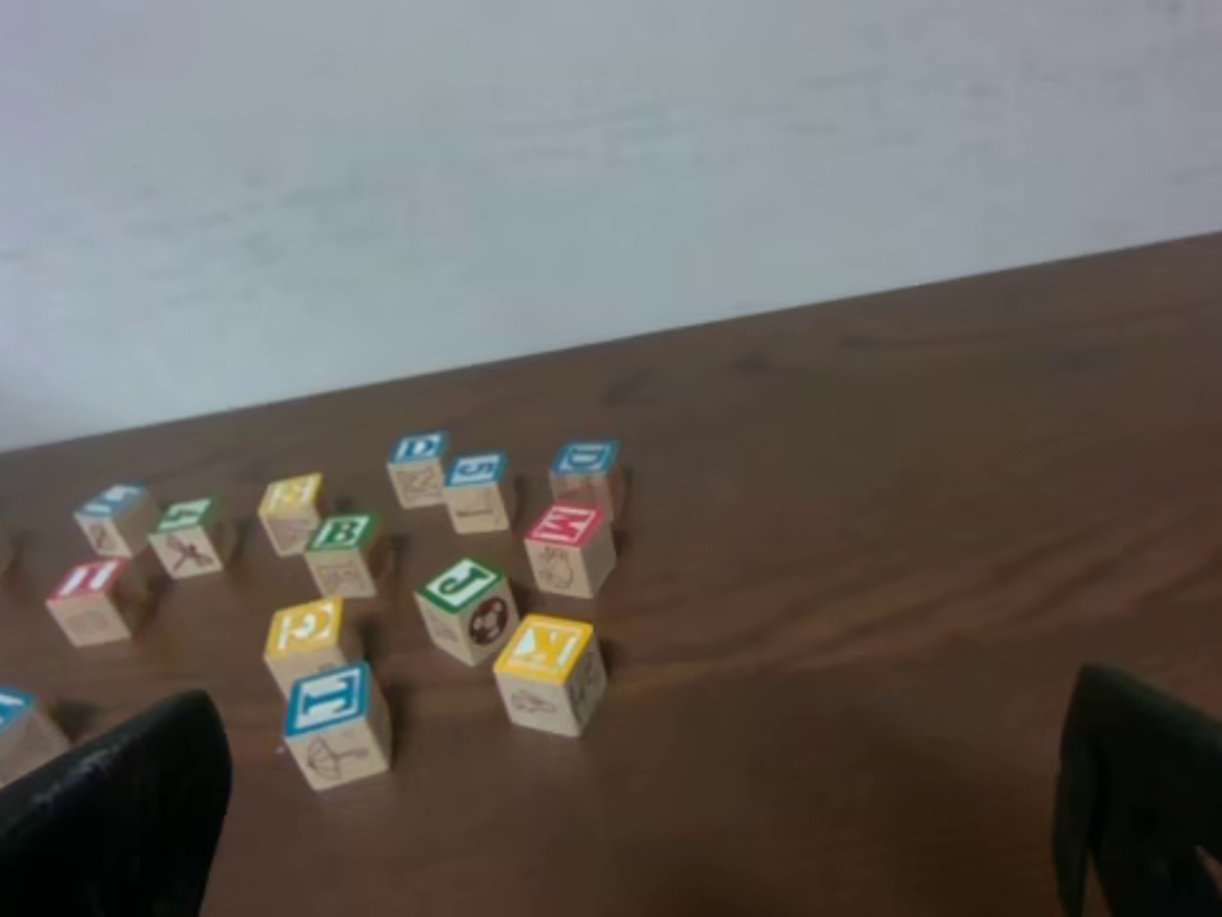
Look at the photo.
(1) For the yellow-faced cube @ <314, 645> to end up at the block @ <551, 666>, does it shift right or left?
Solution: right
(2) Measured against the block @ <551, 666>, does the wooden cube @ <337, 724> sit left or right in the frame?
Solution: left
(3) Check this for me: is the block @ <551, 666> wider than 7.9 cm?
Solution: no
